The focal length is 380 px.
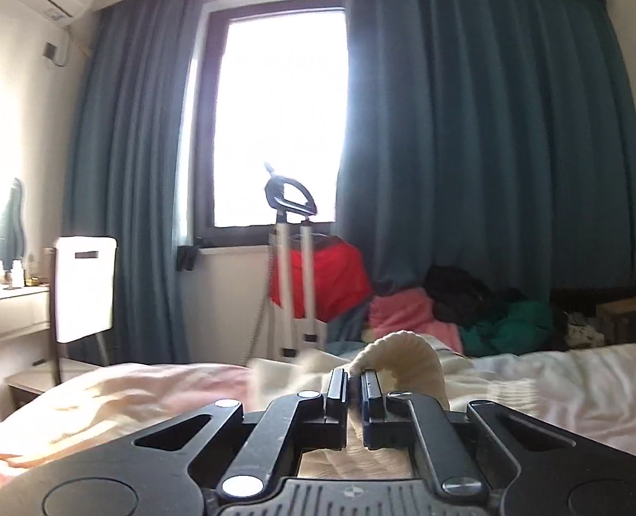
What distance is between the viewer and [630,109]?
1432 millimetres

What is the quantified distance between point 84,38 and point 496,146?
251.1 cm

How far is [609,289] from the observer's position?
1498 millimetres

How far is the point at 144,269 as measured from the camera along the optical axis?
169.8cm

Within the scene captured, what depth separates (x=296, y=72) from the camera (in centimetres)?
179.4

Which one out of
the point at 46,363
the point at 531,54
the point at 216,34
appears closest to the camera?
the point at 46,363

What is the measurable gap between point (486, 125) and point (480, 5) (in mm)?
729

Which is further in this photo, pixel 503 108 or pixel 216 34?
pixel 216 34

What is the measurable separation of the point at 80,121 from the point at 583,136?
2.768 m

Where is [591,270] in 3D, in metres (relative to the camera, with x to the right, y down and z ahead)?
(1.362, 0.039, 1.529)

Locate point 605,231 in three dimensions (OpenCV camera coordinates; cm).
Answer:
(145.5, -17.0, 151.4)

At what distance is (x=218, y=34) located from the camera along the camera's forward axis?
1.870 metres

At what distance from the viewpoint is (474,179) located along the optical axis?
1.572 m

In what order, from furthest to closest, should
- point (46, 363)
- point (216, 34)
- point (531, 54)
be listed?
point (216, 34) → point (531, 54) → point (46, 363)

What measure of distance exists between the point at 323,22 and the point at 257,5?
44.4cm

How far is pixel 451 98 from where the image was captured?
159.1 cm

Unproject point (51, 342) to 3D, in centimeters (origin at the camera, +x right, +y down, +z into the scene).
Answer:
(-91.2, 25.8, 101.4)

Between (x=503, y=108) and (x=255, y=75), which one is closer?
(x=503, y=108)

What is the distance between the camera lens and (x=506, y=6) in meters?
1.524

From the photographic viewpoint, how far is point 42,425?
0.323 m

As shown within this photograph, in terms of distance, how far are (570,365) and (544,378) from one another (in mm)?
75

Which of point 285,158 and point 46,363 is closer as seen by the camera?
point 46,363

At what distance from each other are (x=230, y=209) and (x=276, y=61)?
2.722ft
